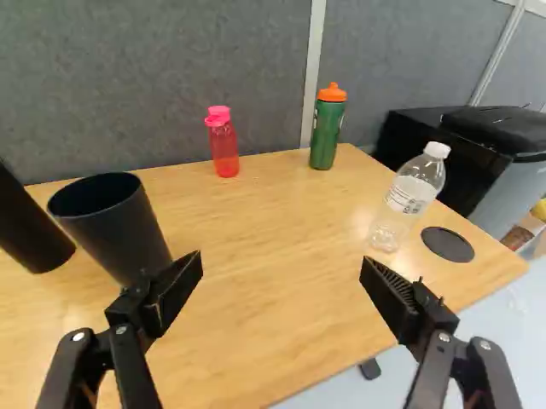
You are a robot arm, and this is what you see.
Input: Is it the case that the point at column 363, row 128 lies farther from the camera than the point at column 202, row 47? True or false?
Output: true
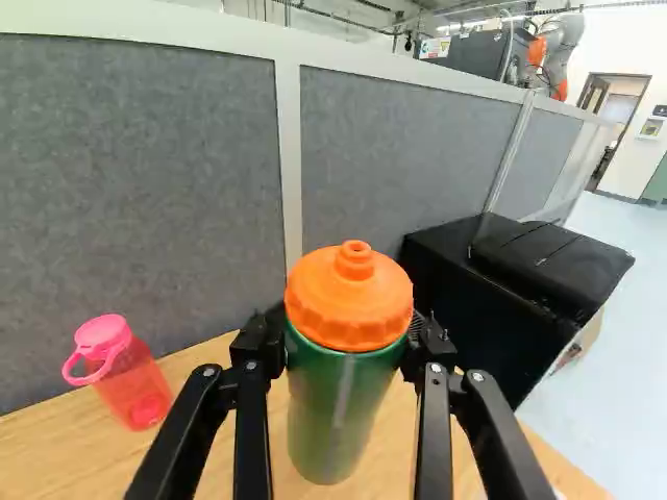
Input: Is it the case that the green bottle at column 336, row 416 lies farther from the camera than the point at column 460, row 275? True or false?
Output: false
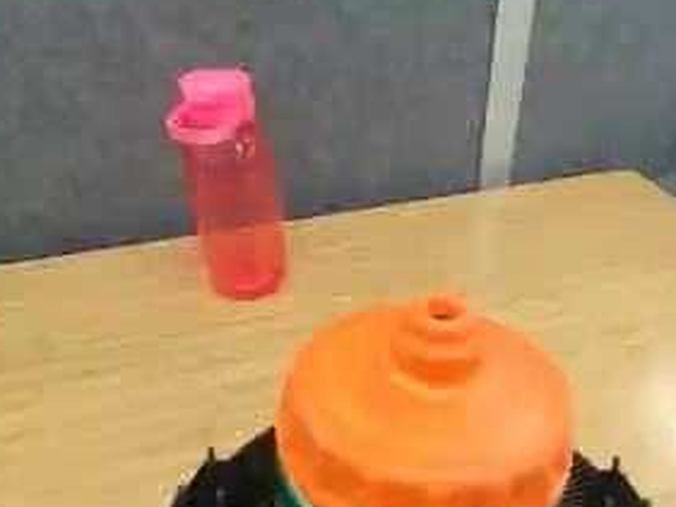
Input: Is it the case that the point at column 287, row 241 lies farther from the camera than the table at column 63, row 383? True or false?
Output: true
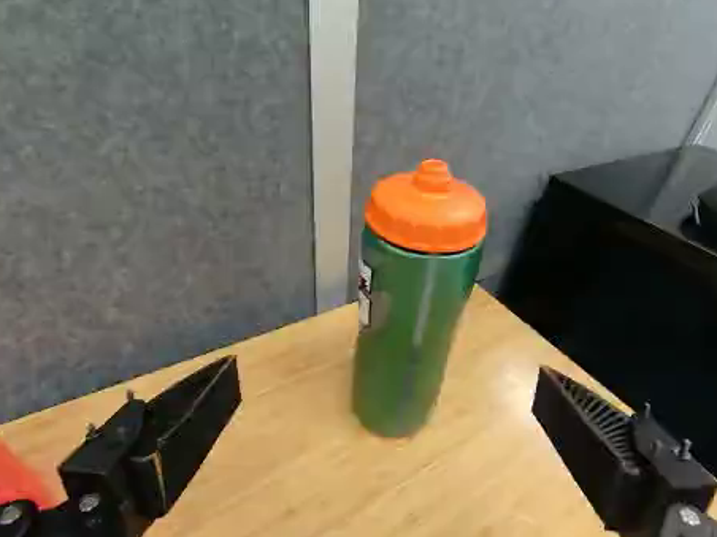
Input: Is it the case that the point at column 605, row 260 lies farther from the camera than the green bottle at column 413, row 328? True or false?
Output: true
